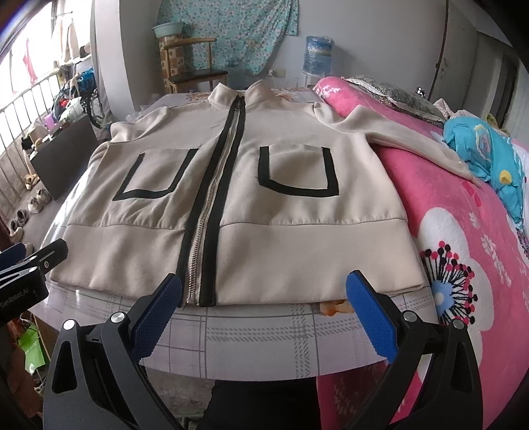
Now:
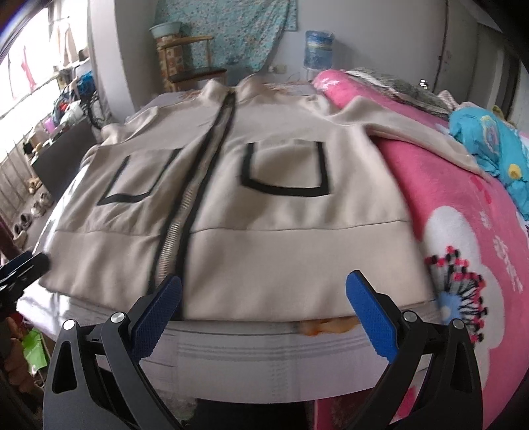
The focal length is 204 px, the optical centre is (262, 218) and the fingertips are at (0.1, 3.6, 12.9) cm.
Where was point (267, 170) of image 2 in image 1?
[281, 172]
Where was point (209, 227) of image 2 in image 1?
[235, 221]
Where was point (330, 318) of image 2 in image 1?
[344, 300]
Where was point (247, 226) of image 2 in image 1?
[269, 221]
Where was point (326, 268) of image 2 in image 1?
[338, 257]
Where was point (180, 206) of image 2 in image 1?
[204, 202]
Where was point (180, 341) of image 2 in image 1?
[210, 326]
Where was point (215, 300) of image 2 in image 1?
[243, 287]
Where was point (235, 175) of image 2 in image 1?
[254, 176]
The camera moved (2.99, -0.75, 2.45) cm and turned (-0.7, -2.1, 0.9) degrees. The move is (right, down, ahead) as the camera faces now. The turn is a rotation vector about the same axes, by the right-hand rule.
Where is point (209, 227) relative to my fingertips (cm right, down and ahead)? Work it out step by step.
Same point in image 1: (235, 221)
Lens distortion: small
Corrected for the turn = (235, 221) rotated by (0.7, 2.1, -0.9) degrees = (243, 219)
Parallax in x = 243 - 209 = 34 px
Pixels from centre = 243 - 262 = -19 px
Depth = (focal length * move right - pixels from centre * move ahead) / parallax = (204 * 2.99 - (-19) * 2.45) / 34 = (609.96 - (-46.55)) / 34 = 656.51 / 34 = 19.3 cm
Right of the camera ~ -5.2 cm
Down from the camera ~ 0.8 cm
From the fingertips = (right, down, depth) - fingertips = (-5.2, 0.8, 19.3) - (0.1, 3.6, 12.9) = (-5.3, -2.8, 6.4) cm
Between the fingers? no
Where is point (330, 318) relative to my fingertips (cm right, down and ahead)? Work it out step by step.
Same point in image 1: (344, 300)
Lens distortion: too large to triangulate
Depth by eye ~ 14.8 cm
Right of the camera ~ 5.7 cm
Down from the camera ~ 8.3 cm
From the fingertips = (right, down, depth) - fingertips = (5.7, 8.3, 14.8) - (0.1, 3.6, 12.9) = (5.6, 4.7, 1.9) cm
Between the fingers? no
